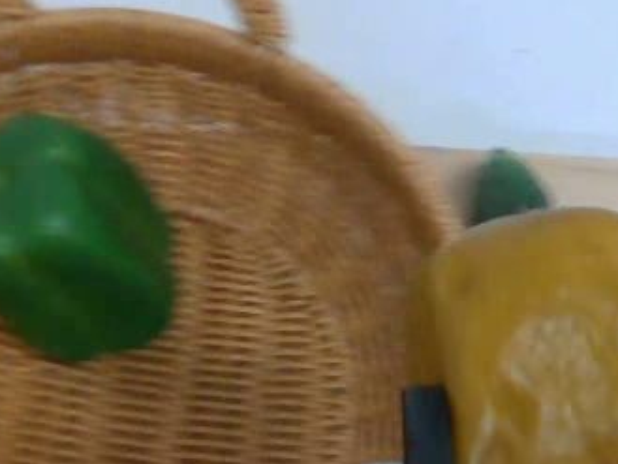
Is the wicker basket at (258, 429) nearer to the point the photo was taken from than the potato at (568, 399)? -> No.
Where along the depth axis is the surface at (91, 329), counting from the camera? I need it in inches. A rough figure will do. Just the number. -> 17
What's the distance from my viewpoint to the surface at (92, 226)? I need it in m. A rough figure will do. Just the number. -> 0.39
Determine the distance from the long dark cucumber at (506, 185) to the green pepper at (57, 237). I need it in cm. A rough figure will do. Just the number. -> 17
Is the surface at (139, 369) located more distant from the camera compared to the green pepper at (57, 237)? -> Yes.
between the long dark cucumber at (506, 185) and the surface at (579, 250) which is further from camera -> long dark cucumber at (506, 185)
